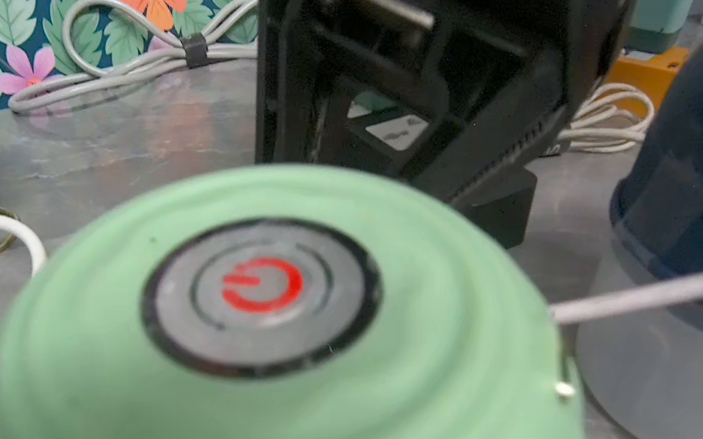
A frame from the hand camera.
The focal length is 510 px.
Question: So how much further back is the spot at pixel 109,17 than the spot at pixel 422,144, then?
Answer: The spot at pixel 109,17 sits 37.0 centimeters further back.

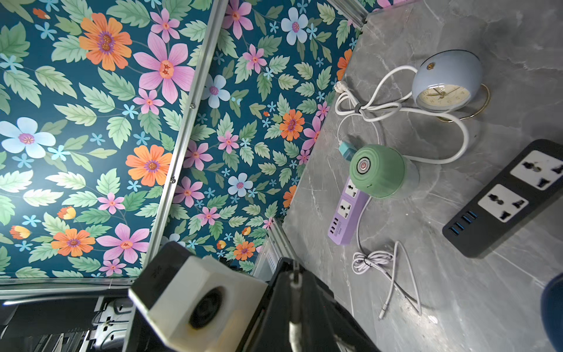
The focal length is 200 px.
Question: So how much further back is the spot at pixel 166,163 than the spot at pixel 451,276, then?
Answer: The spot at pixel 166,163 sits 28.7 centimeters further back.

